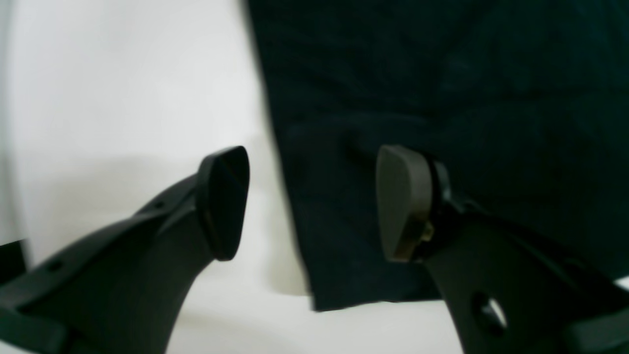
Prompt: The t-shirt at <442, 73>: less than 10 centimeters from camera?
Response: No

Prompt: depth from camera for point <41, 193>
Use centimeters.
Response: I'd say 24.2 centimeters.

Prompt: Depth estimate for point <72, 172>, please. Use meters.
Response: About 0.231 meters.

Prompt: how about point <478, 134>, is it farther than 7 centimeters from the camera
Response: Yes

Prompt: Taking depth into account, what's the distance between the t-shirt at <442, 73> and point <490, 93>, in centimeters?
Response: I get 3.1 centimeters.

